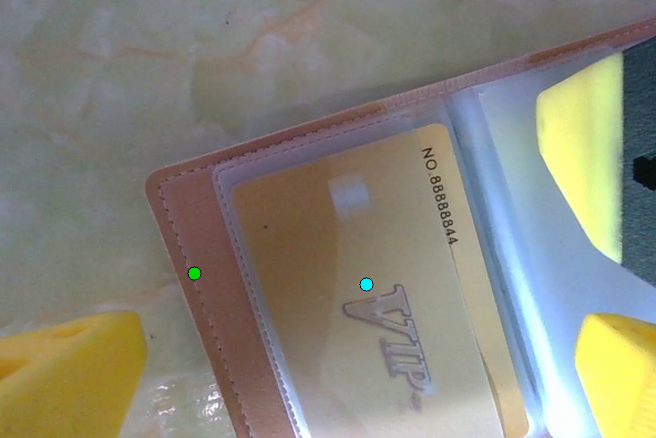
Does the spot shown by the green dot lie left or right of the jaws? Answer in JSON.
{"estimate": "left"}

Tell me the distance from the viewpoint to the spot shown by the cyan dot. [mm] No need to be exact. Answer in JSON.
{"estimate_mm": 107}

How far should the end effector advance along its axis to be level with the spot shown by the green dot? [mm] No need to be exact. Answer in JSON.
{"estimate_mm": 11}

